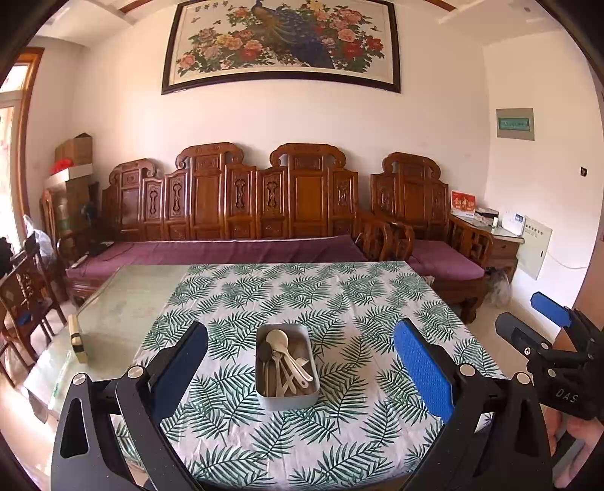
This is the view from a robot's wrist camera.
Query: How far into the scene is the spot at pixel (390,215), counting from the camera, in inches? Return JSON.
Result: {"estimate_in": 62.5}
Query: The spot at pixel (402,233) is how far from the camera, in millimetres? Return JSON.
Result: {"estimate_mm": 1136}
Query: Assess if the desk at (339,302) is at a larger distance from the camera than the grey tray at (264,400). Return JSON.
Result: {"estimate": true}
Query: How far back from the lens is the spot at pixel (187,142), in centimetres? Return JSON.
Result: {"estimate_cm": 141.2}
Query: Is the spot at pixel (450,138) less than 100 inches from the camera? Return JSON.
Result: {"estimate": true}
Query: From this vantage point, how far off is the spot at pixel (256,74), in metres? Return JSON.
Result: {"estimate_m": 1.239}
